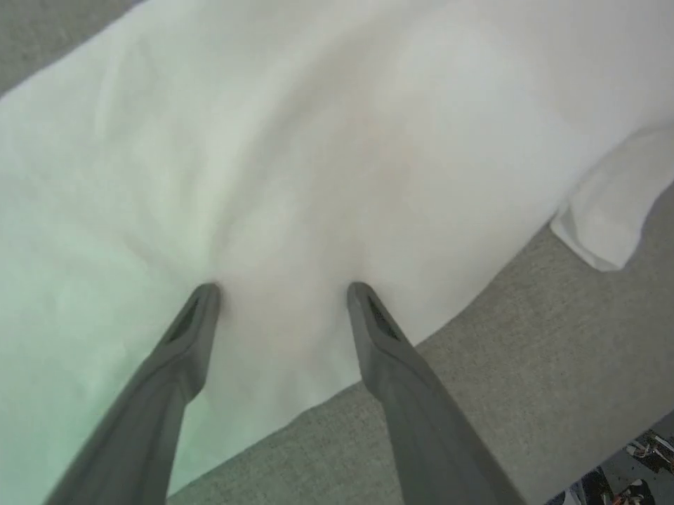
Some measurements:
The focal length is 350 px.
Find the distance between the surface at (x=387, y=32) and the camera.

Somewhere near 10.3 cm.

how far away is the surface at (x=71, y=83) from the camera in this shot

Estimated at 8.6 cm.

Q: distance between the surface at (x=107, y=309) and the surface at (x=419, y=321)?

Estimated: 9.6 cm.

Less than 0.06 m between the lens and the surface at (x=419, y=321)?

no

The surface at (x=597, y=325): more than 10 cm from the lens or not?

yes

